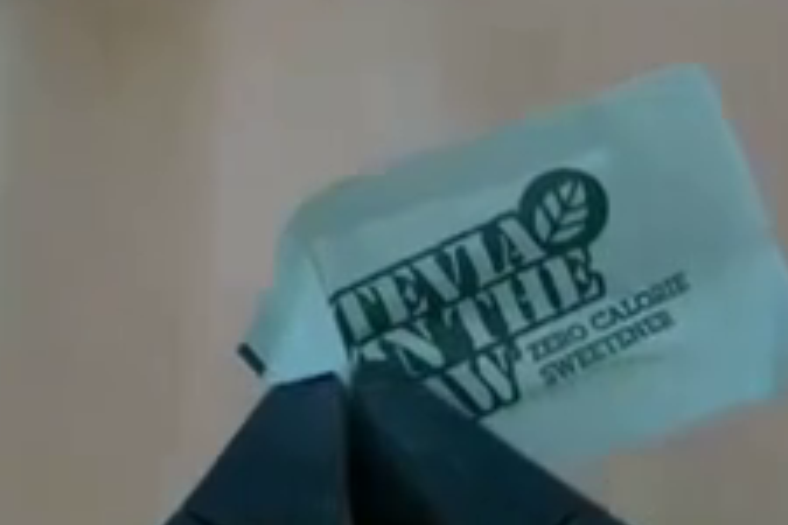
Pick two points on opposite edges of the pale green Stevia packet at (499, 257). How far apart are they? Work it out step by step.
Real size: about 3.4 cm
Endpoints: (460, 144), (572, 461)
Apparent size = sqrt((572 - 460)^2 + (461 - 144)^2) = 336 px
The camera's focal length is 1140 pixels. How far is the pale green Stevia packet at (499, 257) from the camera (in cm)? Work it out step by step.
Distance from the camera = focal length * real size / apparent size = 1140 * 3.4 / 336 = 11.5 cm
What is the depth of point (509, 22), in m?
0.21
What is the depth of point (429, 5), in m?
0.22
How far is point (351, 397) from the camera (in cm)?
9.7
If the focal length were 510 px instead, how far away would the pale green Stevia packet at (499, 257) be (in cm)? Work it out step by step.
Distance from the camera = focal length * real size / apparent size = 510 * 3.4 / 336 = 5.2 cm
